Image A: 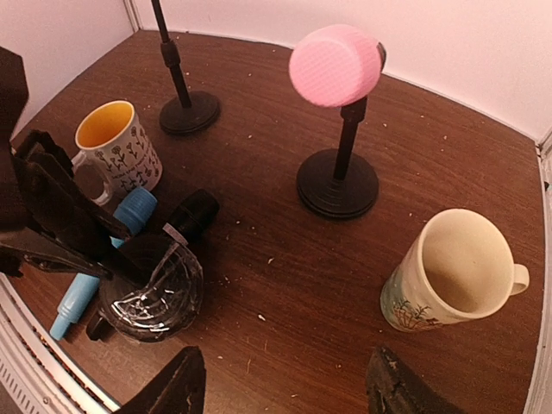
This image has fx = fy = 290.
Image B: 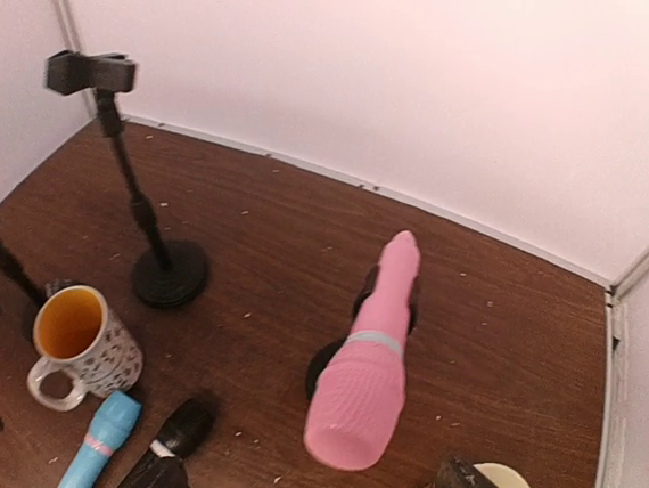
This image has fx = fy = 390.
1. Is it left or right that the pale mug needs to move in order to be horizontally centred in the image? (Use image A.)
right
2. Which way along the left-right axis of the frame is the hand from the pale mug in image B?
right
